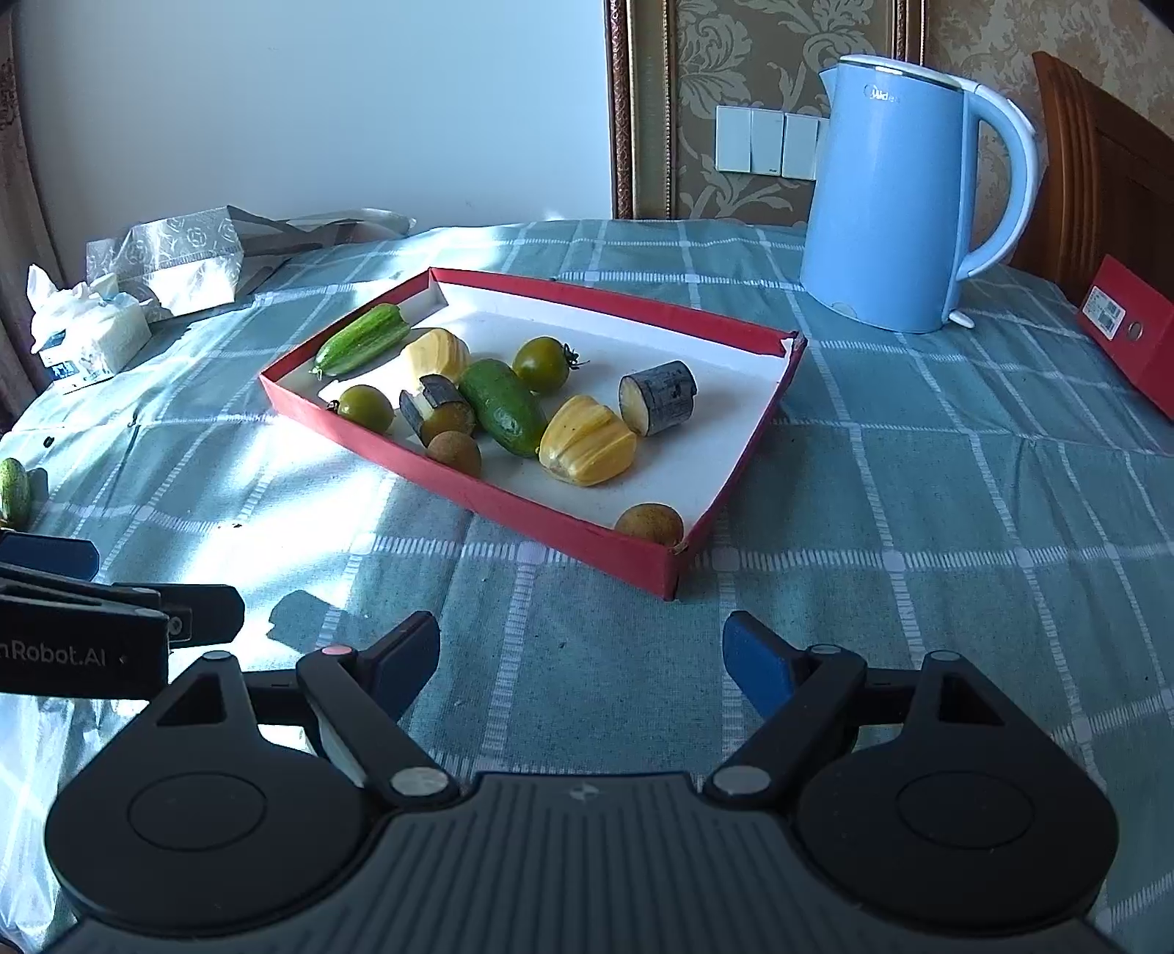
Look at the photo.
> Based on the image, is the small cucumber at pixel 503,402 less than 7 cm across? Return JSON.
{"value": true}
> Which vertical direction in the frame gets the blue kettle over to the small cucumber? Return JSON.
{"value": "down"}
> From the blue kettle, which vertical direction in the image leads to the brown round fruit at pixel 650,521? Say up or down. Return JSON.
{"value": "down"}
> left or right: which way must the blue kettle shift to be centred horizontally in the frame? Return JSON.
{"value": "left"}
> In the picture, is the blue kettle further left or further right than the brown round fruit at pixel 650,521? Return JSON.
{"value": "right"}
> Against the red box at pixel 654,568, is the blue kettle positioned right or left in this shot? Return JSON.
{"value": "right"}
